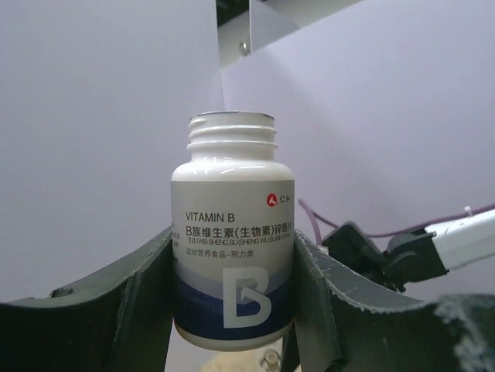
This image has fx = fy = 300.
(1) Determine whether the bottle is narrower than 100 mm. Reply YES or NO.
Solution: YES
(2) How long is the bottle at its longest point in mm?
Solution: 85
(3) What is the distance between the camera and the bottle in mm?
Solution: 104
